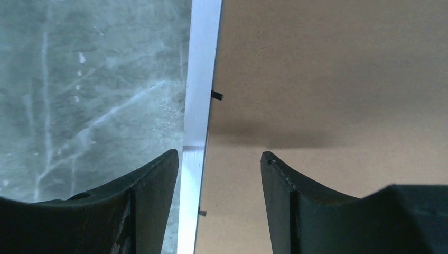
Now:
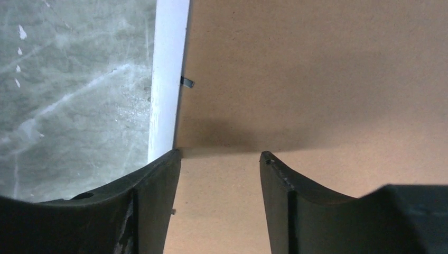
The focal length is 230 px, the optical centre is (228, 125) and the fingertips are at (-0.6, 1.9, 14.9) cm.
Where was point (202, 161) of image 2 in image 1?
[231, 166]
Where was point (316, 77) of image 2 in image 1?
[340, 87]
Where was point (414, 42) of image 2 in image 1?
[444, 49]
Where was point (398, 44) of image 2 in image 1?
[426, 52]
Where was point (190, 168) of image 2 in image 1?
[220, 173]
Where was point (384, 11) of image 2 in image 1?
[409, 21]
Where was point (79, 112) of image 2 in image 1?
[124, 123]
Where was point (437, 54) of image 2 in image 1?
out of view
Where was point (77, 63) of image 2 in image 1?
[123, 81]
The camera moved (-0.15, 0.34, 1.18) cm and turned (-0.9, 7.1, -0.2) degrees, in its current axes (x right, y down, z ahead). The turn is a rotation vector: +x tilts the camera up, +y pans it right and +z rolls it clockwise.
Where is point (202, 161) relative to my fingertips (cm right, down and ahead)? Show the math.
Match in image 1: (231, 166)
Lens distortion: small
Corrected for the turn = (231, 166) rotated by (0.9, -7.1, 0.2) degrees = (202, 162)
Parallax in y = 162 − 161 = 1 px, too small to triangulate
Depth ≈ 15.9 cm
Right of the camera = (x − centre x) × depth ÷ focal length = (202 − 228) × 15.9 ÷ 230 = -1.8 cm
Down from the camera = (y − centre y) × depth ÷ focal length = (161 − 125) × 15.9 ÷ 230 = 2.5 cm
From the fingertips = (right, down, depth) − fingertips = (-1.8, 2.5, 15.9) − (-0.6, 1.9, 14.9) = (-1.2, 0.6, 1.0) cm
If I closed now, would that point be between the fingertips? maybe
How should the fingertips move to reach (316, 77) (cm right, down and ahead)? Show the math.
Match in image 1: (340, 87)
Lens distortion: small, but the point shifts too little to triangulate reliably
Depth ≈ 14.4 cm
Right of the camera = (x − centre x) × depth ÷ focal length = (316 − 228) × 14.4 ÷ 230 = 5.5 cm
Down from the camera = (y − centre y) × depth ÷ focal length = (77 − 125) × 14.4 ÷ 230 = -3.0 cm
From the fingertips = (right, down, depth) − fingertips = (5.5, -3.0, 14.4) − (-0.6, 1.9, 14.9) = (6.1, -4.9, -0.5) cm
If I closed now, would that point be between the fingertips? no
